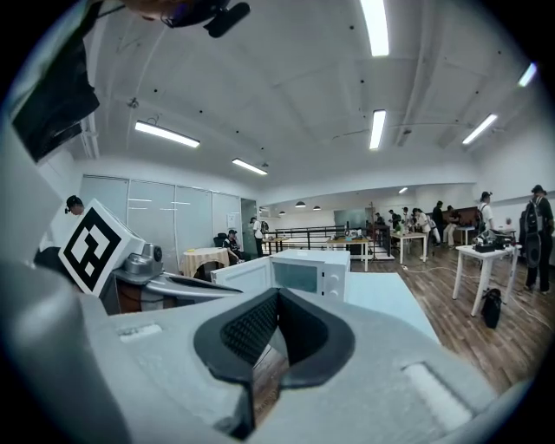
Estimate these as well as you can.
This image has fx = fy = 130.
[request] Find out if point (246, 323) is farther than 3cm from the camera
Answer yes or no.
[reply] yes
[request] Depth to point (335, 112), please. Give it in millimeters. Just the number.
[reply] 2192
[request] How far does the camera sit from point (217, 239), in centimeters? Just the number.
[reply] 326.0
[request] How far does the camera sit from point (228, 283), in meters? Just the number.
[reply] 0.522
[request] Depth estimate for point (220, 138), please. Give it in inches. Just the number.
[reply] 108.3
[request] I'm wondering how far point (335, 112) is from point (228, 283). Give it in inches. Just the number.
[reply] 135.8
